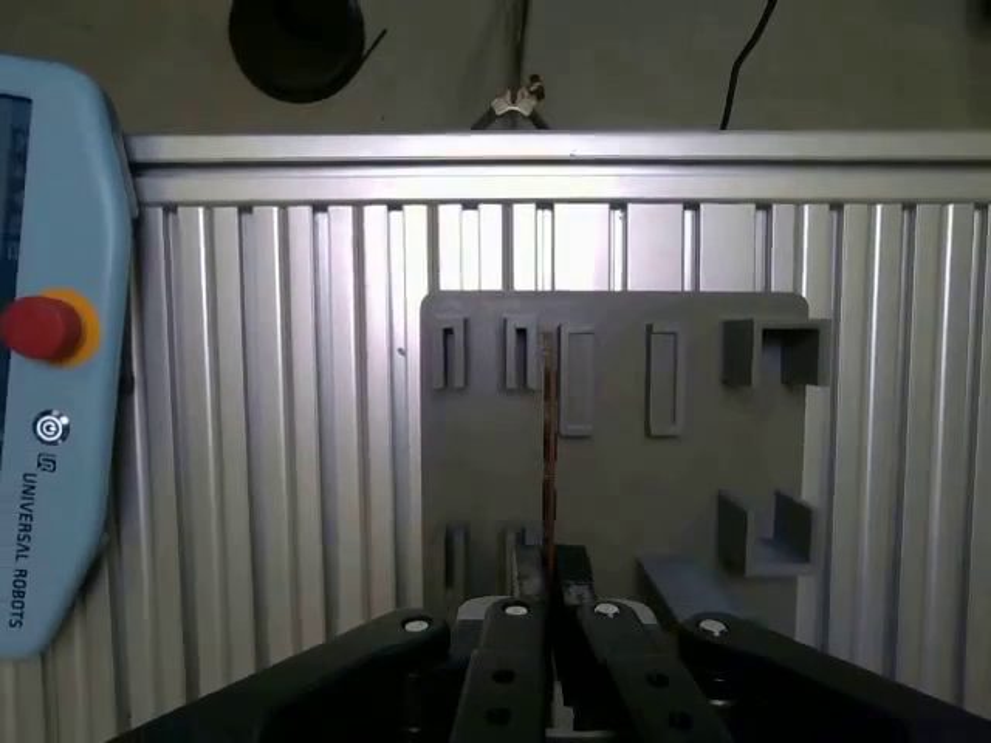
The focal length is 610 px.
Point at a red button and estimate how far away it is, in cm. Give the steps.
Location: (39, 325)
Edges: (41, 296), (41, 359)
Apparent size = 359 − 296 = 63 px
Real size ≈ 2.9 cm
Distance = focal length × real size / apparent size = 610 × 2.9 / 63 = 28.1 cm
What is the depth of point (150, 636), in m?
0.338
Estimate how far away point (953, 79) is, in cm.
114.0
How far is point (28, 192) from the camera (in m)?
0.288
